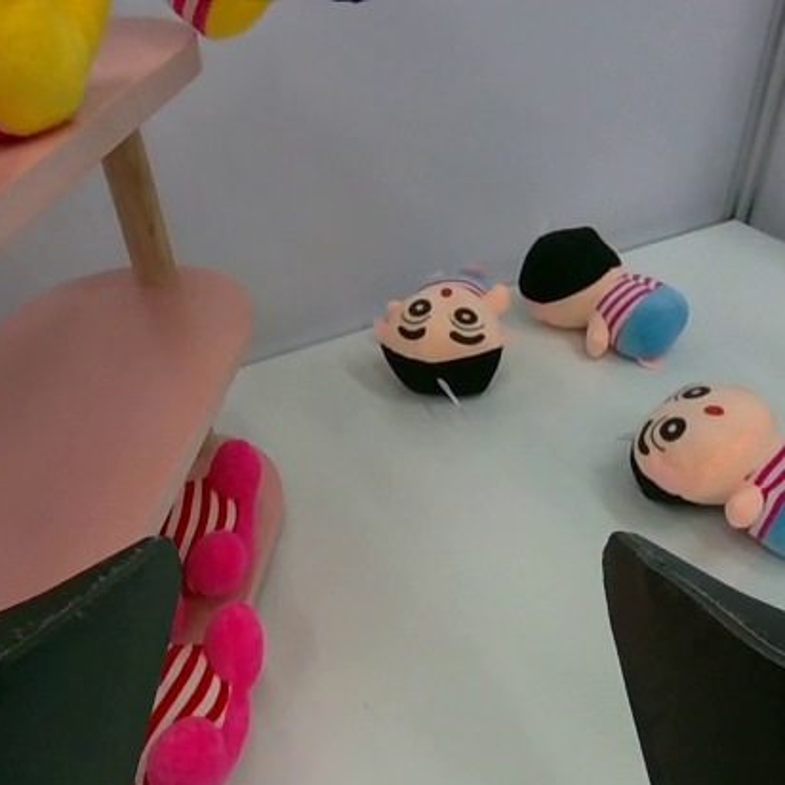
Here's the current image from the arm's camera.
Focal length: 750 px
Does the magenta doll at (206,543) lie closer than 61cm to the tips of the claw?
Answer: yep
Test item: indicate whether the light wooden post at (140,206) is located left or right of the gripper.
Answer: left
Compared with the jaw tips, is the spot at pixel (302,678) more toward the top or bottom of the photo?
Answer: bottom
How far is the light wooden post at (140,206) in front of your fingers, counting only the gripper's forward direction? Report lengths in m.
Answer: 0.369
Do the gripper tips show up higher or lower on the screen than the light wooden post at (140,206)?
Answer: lower
